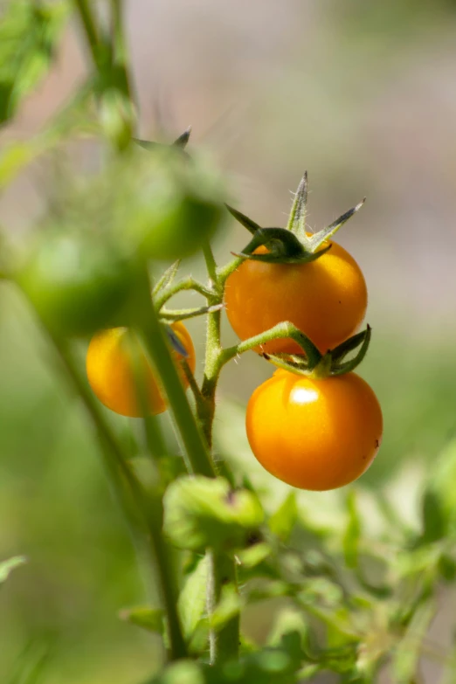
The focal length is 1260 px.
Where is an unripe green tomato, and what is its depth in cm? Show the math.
Position in the image: (76, 283)
Edge pixels: (24, 266), (127, 300)
Size in the image = √((127 − 24)² + (300 − 266)²) = 108 px
True size ≈ 1.5 cm
Distance = focal length × true size / size in the image = 1260 × 1.5 / 108 = 17.5 cm
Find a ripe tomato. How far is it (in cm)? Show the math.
Position in the image: (298, 300)
Edge pixels: (224, 301), (366, 296)
Size in the image = √((366 − 224)² + (301 − 296)²) = 142 px
True size ≈ 2.8 cm
Distance = focal length × true size / size in the image = 1260 × 2.8 / 142 = 24.8 cm
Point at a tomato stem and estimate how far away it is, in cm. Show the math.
Position in the image: (130, 499)
Edge pixels: (41, 321), (185, 656)
Size in the image = √((185 − 41)² + (656 − 321)²) = 365 px
True size ≈ 5.8 cm
Distance = focal length × true size / size in the image = 1260 × 5.8 / 365 = 20.0 cm
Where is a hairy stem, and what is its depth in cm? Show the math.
Position in the image: (175, 392)
Edge pixels: (143, 300), (206, 476)
Size in the image = √((206 − 143)² + (476 − 300)²) = 187 px
True size ≈ 3.1 cm
Distance = focal length × true size / size in the image = 1260 × 3.1 / 187 = 20.9 cm
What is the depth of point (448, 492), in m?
0.283
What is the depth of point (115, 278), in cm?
17.8
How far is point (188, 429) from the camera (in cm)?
21.2
